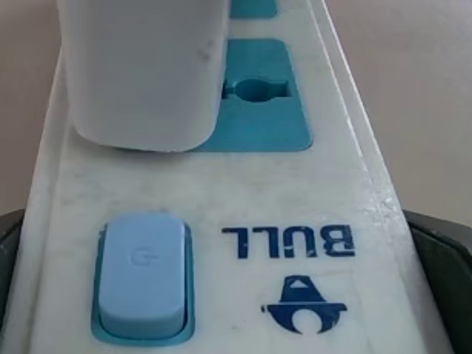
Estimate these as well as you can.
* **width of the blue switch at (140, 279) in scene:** 0.5 inches.
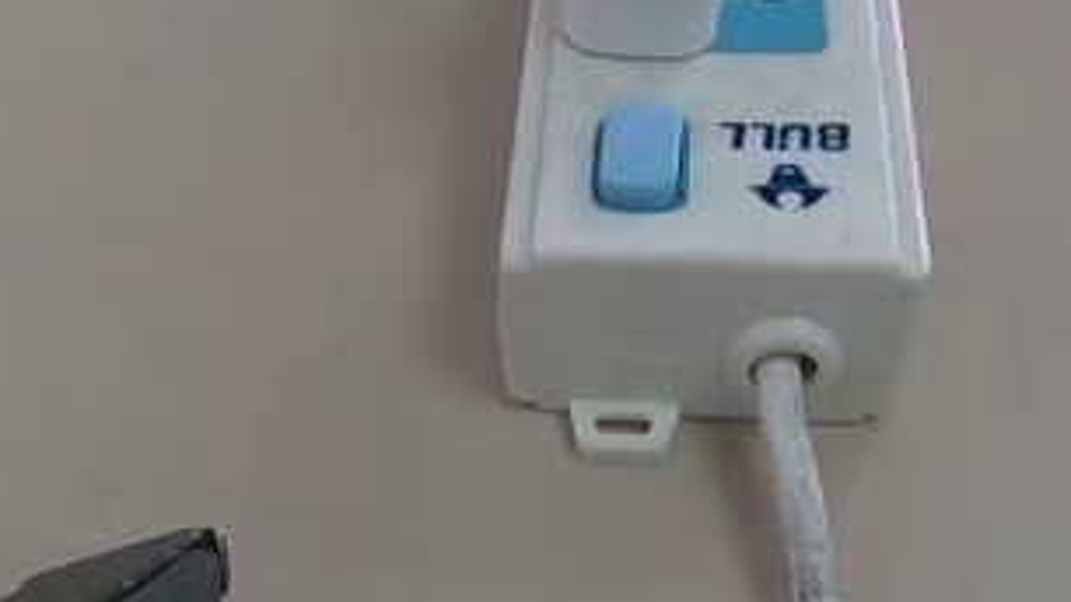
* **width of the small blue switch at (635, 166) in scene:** 0.5 inches.
